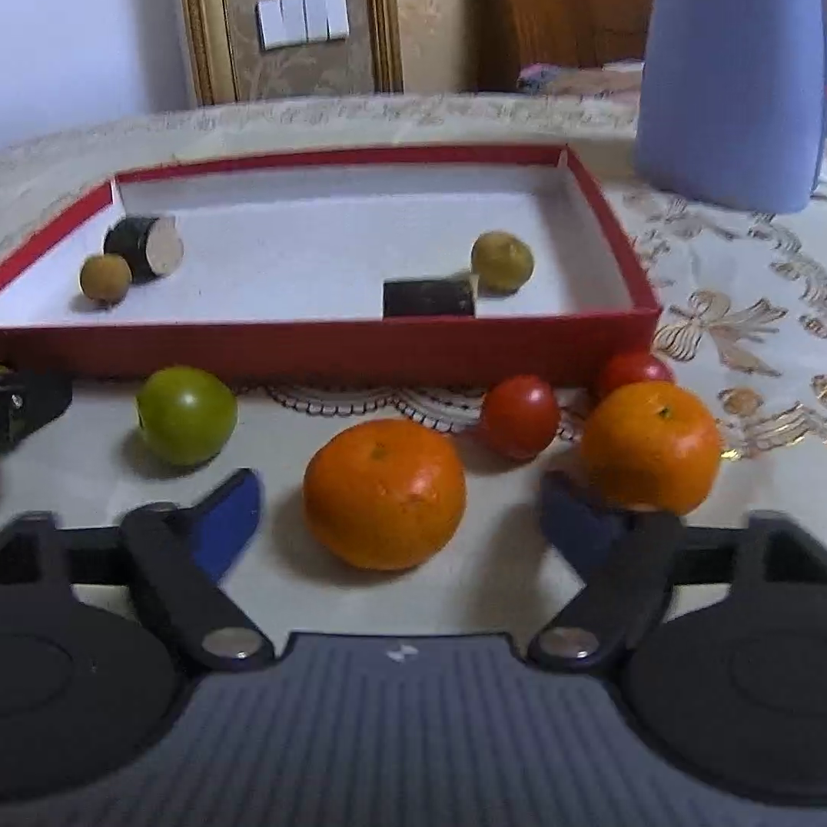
Is the width of the orange mandarin too great for fingers that open to 86 mm?
nope

camera-relative depth of the red tray at pixel <302, 348> versus the orange mandarin: farther or closer?
farther

To bring the orange mandarin over to the red tray at pixel <302, 348>, does the robot need to move it down or up in the image?
up

